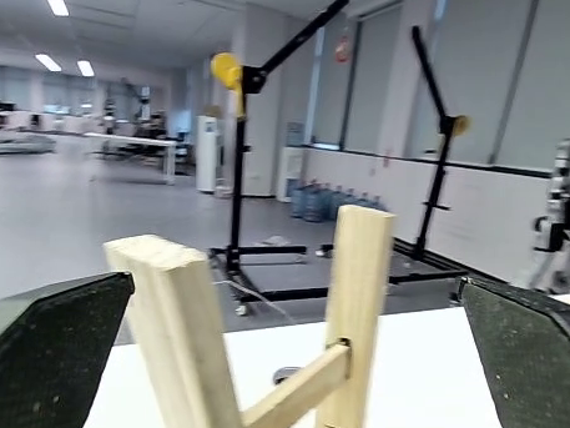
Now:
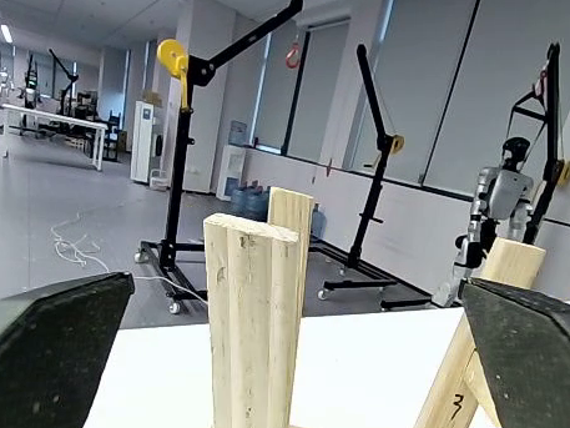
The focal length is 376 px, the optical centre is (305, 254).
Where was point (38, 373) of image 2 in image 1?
on the gripper
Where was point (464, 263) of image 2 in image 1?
[546, 248]
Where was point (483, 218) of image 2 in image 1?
[566, 196]
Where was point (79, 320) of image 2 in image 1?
on the gripper
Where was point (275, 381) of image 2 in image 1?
moved
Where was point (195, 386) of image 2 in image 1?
[247, 389]
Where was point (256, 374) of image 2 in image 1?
moved
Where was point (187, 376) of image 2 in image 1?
[240, 379]
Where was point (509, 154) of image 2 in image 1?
out of view
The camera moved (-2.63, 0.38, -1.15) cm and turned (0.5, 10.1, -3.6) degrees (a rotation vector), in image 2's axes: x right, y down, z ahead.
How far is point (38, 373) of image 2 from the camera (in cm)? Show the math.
In image 1: it moves with the camera, so can't triangulate
Depth: about 6.4 cm
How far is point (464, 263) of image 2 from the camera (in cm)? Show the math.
In image 1: (546, 248)
Lens distortion: small
Without the rotation = (546, 248) rotated by (-0.5, -10.1, 3.6) degrees = (461, 264)
Shift in x = 461 - 464 = -3 px, too small to triangulate
Depth: about 213.5 cm
